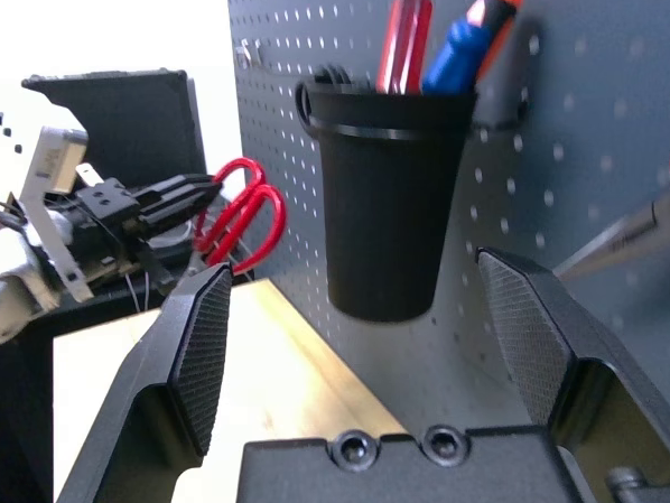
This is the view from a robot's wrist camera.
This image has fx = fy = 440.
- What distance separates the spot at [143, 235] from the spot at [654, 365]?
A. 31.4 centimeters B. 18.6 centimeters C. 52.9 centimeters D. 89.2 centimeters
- A.
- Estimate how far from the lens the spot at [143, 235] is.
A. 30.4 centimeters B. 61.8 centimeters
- A.
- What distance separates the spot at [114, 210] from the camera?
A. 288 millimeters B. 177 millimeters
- A.
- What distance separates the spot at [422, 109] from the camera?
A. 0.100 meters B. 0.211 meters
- B.
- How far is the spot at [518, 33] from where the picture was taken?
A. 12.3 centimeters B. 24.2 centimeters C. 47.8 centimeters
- B.
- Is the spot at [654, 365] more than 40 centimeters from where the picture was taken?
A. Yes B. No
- B.
